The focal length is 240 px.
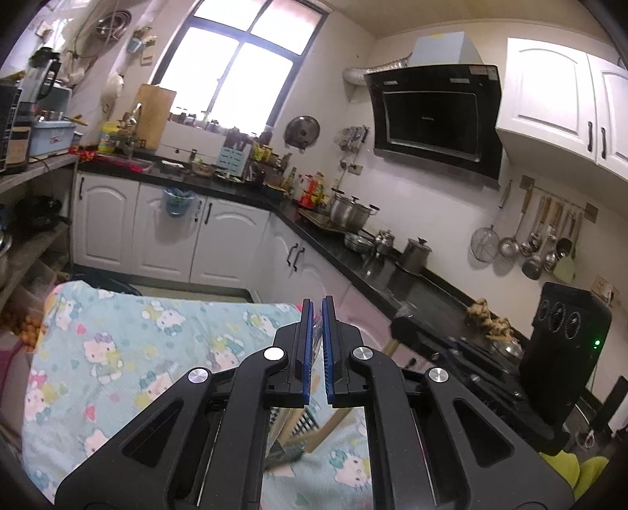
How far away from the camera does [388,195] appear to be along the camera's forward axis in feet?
4.761

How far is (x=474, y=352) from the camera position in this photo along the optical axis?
148mm

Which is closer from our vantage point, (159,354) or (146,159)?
(159,354)

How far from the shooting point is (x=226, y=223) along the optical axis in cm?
134.8

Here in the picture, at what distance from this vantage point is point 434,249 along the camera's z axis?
3.761 feet

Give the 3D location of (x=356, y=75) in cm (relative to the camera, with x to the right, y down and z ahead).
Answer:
(35.9, -145.5, 161.4)

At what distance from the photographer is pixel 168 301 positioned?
1.788 ft

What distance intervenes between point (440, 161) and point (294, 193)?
1140 mm

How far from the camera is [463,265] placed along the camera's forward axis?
1002 millimetres

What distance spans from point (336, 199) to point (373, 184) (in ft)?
1.412

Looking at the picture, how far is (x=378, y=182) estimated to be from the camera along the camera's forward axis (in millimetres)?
1533

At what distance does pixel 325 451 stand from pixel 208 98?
6.878ft

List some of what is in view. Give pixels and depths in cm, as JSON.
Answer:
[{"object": "wooden slatted rack", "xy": [304, 426], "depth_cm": 29.3}, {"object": "cartoon-print cloth", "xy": [130, 345], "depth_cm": 36.1}]

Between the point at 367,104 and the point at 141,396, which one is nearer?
the point at 141,396

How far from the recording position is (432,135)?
1.050 metres

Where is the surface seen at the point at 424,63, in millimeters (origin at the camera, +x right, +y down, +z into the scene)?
(586, -986, 892)

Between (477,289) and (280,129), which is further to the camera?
(280,129)

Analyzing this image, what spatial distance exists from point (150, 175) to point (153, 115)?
0.640 metres
